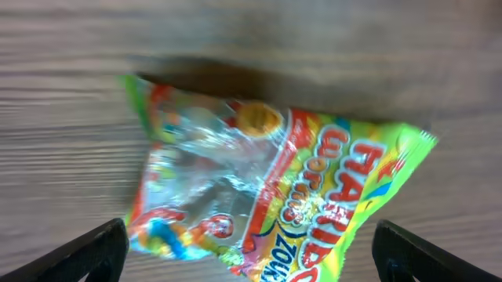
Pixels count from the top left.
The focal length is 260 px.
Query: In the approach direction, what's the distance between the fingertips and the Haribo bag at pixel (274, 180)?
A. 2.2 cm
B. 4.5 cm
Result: B. 4.5 cm
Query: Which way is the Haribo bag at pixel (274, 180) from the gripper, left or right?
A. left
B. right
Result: B. right
